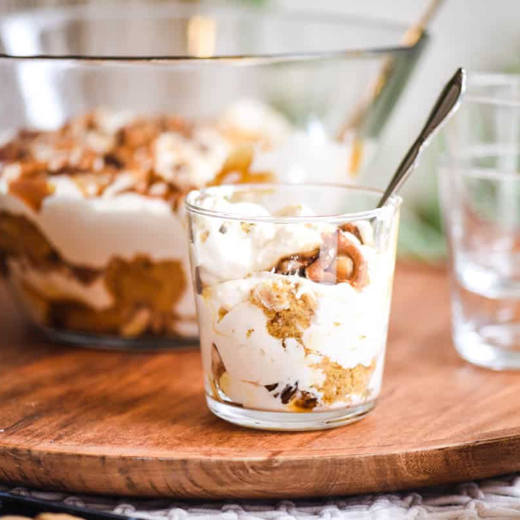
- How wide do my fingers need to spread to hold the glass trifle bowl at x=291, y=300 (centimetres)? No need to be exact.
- approx. 7 cm
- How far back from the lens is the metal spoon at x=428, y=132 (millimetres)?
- approx. 509 mm
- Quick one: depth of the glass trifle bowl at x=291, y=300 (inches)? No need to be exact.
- approx. 19 in
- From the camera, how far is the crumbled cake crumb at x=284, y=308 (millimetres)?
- approx. 479 mm
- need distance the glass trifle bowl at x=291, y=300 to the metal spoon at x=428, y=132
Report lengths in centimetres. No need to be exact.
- approx. 8 cm
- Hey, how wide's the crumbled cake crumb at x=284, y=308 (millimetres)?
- approx. 22 mm
